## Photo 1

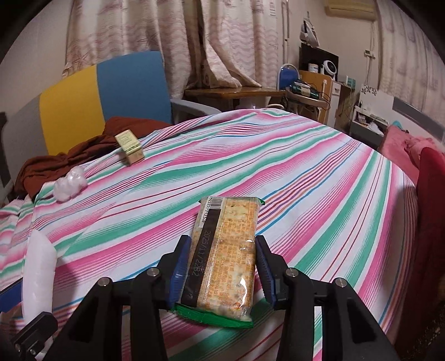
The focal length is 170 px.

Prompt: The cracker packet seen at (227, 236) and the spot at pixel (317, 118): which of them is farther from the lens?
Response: the spot at pixel (317, 118)

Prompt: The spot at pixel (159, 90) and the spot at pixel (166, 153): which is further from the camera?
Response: the spot at pixel (159, 90)

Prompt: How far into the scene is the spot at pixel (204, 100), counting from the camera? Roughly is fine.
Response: 0.94m

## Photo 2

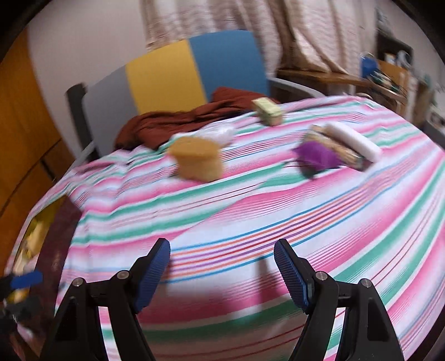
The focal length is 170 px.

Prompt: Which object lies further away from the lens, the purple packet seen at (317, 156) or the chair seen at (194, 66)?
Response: the chair

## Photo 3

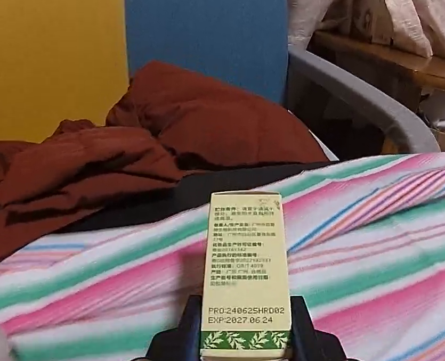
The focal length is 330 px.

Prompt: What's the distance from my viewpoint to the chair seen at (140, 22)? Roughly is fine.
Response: 0.63m

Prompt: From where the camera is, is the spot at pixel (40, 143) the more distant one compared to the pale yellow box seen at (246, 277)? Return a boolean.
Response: true

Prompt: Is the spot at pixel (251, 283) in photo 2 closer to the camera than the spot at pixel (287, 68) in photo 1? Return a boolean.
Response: true

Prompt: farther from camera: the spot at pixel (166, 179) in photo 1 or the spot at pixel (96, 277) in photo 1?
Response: the spot at pixel (166, 179) in photo 1

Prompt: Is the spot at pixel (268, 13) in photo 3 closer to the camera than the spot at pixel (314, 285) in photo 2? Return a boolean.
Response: false

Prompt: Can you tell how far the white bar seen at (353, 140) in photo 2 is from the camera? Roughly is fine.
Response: 0.18m

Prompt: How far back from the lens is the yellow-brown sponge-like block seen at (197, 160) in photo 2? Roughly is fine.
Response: 0.22m

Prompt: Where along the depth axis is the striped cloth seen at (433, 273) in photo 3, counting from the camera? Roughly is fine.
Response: 0.17m

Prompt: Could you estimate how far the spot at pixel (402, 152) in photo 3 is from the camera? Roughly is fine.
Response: 0.40m

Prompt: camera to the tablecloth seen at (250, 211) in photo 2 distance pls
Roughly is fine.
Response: 0.18m

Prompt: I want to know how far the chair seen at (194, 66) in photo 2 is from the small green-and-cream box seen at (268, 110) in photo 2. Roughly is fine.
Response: 0.69m

